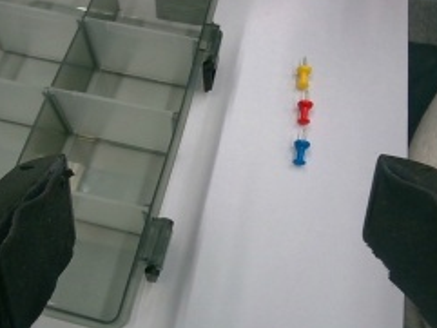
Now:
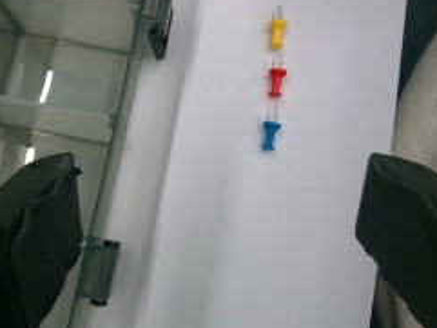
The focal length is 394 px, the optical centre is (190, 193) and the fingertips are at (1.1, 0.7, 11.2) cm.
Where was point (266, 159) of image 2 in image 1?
[297, 173]
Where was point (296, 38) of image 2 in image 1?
[319, 82]
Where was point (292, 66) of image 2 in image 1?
[317, 101]
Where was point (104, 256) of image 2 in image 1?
[161, 227]
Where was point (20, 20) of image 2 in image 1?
[98, 56]
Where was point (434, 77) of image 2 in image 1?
out of view
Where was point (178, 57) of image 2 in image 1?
[222, 92]
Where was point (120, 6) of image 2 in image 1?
[183, 39]
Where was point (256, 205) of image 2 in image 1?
[290, 211]
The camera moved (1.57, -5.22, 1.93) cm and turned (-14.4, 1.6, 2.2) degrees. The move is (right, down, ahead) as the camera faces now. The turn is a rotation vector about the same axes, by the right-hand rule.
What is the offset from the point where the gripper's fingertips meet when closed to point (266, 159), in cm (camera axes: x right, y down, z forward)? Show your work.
Same point in image 1: (297, 173)
Lens distortion: small
With the camera's turn undone = (297, 173) rotated by (14.4, -1.6, -2.2) degrees = (287, 67)
Disparity in y = 67 - 159 = -92 px
Pixels from centre = 67 - 193 = -126 px
Depth = (focal length * move down - pixels from centre * move ahead) / disparity = (394 * (-5.22) - (-126) * 1.93) / (-92) = (-2056.68 - (-243.18)) / (-92) = -1813.5 / (-92) = 19.7 cm
Right of the camera = (x - centre x) * depth / focal length = (266 - 190) * 19.7 / 394 = 3.8 cm
Down from the camera = (y - centre y) * depth / focal length = (159 - 193) * 19.7 / 394 = -1.7 cm
From the fingertips = (right, down, depth) - fingertips = (3.8, -1.7, 19.7) - (1.1, 0.7, 11.2) = (2.7, -2.4, 8.5) cm
Between the fingers? no
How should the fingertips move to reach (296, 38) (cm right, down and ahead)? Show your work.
Same point in image 1: (319, 82)
Lens distortion: small
With the camera's turn undone = (319, 82) rotated by (14.4, -1.6, -2.2) degrees = (314, -39)
Disparity in y = -39 - 38 = -77 px
Pixels from centre = -39 - 193 = -232 px
Depth = (focal length * move down - pixels from centre * move ahead) / disparity = (394 * (-5.22) - (-232) * 1.93) / (-77) = (-2056.68 - (-447.76)) / (-77) = -1608.92 / (-77) = 20.9 cm
Right of the camera = (x - centre x) * depth / focal length = (296 - 190) * 20.9 / 394 = 5.6 cm
Down from the camera = (y - centre y) * depth / focal length = (38 - 193) * 20.9 / 394 = -8.2 cm
From the fingertips = (right, down, depth) - fingertips = (5.6, -8.2, 20.9) - (1.1, 0.7, 11.2) = (4.5, -8.9, 9.7) cm
Between the fingers? no
